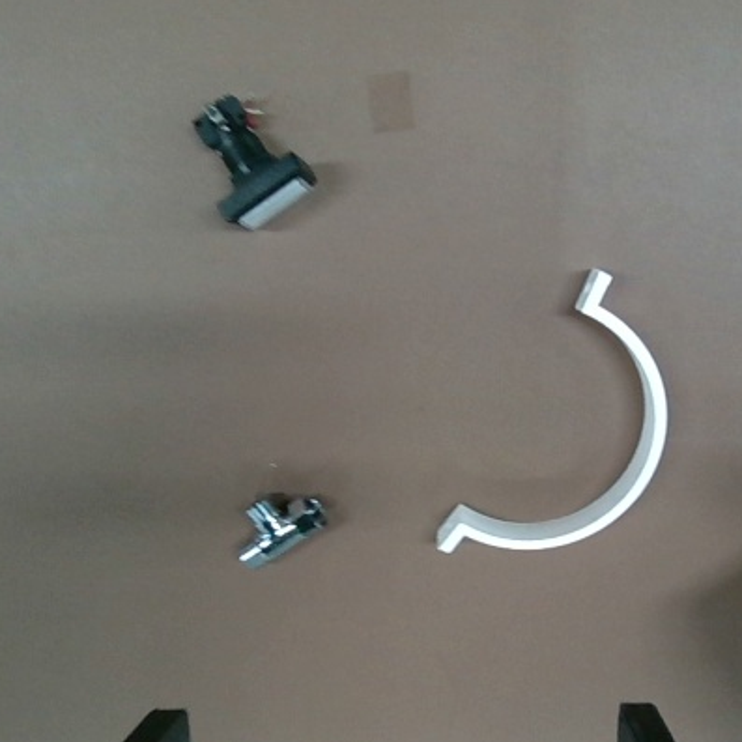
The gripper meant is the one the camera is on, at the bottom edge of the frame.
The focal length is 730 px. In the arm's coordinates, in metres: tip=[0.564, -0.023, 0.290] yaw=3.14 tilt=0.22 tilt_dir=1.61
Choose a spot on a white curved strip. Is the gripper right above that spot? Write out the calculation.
White curved strip: at (468, 524)
Going straight down, the gripper lands at: (431, 403)
Gap right in the picture: about 0.021 m
Gap up in the picture: about -0.073 m
Picture right, in the arm's axes = (cos(yaw), sin(yaw)) = (cos(3.14), sin(3.14)) = (-1.000, 0.002)
Picture up, in the arm's axes = (-sin(yaw), cos(yaw)) = (-0.002, -1.000)
Move = gap right * picture right + gap up * picture up = 0.021 * (-1.000, 0.002) + (-0.073) * (-0.002, -1.000) = (-0.021, 0.073) m
New position = tip + move = (0.564, -0.023) + (-0.021, 0.073) = (0.543, 0.050) m
Distance to move = sqrt((-0.021)^2 + 0.073^2) = 0.076 m
Lined up (within 0.02 m)? 0.076 >= 0.02, so no
